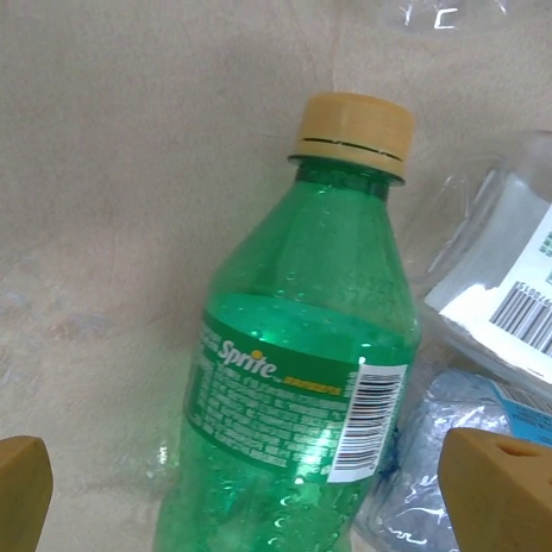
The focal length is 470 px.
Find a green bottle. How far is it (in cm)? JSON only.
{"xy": [308, 338], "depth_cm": 10.6}
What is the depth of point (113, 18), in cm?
14.5
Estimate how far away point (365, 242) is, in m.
0.117
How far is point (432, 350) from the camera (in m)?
0.173
